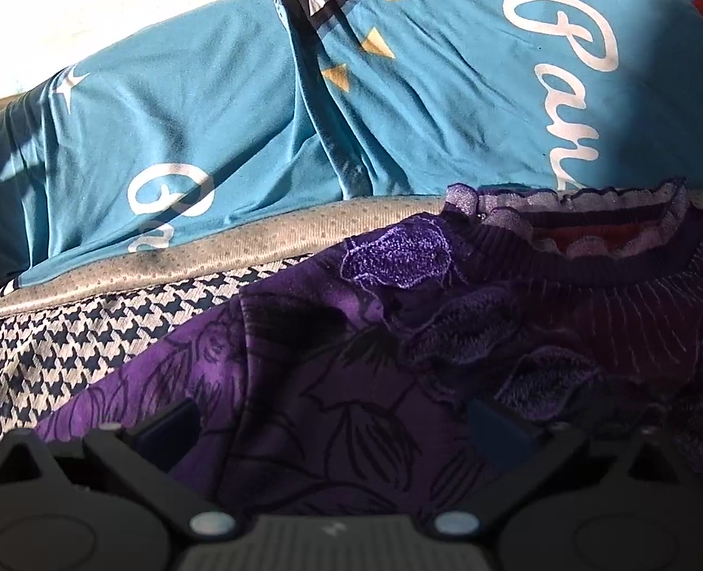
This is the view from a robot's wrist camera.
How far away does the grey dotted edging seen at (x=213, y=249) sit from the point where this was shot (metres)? 0.265 m
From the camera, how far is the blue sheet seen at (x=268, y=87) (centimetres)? 24.0 cm
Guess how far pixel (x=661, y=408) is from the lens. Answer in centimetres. 12.2 cm
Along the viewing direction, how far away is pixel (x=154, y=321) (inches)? 9.5 in
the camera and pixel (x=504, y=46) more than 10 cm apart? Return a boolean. True
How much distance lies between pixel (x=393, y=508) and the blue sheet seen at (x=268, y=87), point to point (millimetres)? 242 mm
